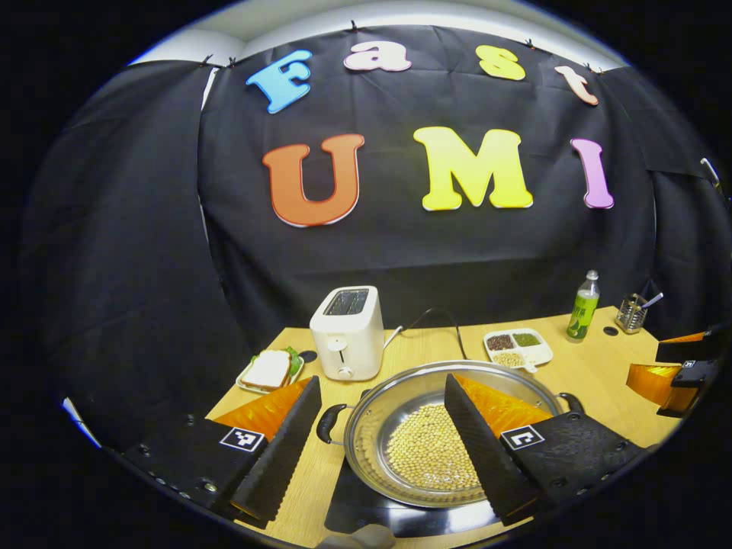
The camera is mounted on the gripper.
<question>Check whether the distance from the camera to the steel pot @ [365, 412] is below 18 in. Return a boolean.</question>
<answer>true</answer>
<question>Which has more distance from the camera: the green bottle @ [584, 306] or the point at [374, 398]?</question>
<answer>green bottle @ [584, 306]</answer>
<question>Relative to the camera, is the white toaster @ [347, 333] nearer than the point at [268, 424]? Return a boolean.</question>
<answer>false</answer>
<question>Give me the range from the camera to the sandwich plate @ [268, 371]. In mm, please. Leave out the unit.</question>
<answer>455</answer>
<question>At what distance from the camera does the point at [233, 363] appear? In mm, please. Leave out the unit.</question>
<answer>711</answer>
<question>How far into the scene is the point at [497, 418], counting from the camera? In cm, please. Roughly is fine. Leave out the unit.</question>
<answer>8</answer>
